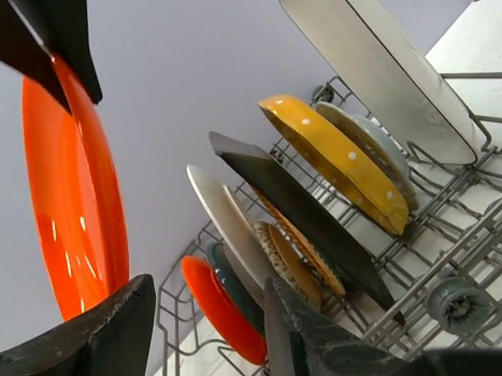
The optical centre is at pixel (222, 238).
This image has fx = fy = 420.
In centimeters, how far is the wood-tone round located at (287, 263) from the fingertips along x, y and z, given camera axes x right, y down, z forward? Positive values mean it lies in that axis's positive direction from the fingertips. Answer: (6.6, 0.7, 25.0)
